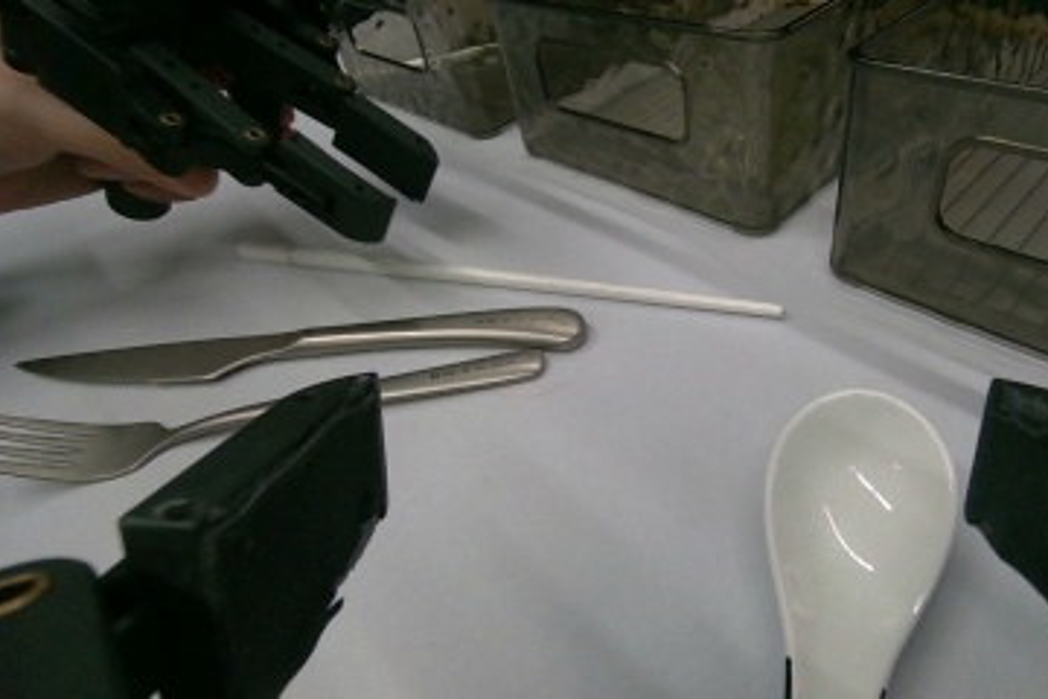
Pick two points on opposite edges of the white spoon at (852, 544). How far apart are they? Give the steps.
Physical span ~ 3.9 cm
Opposite edges: (767, 544), (950, 544)
Span in pixels = 950 - 767 = 183 px
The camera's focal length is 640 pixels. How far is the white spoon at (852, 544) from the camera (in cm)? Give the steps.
Distance from the camera = focal length * physical span / span in pixels = 640 * 3.9 / 183 = 13.6 cm
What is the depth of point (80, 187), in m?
0.26
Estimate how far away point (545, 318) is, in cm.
22.3
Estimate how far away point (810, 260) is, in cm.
23.3
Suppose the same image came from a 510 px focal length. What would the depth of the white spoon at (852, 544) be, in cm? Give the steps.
Distance from the camera = focal length * physical span / span in pixels = 510 * 3.9 / 183 = 10.9 cm
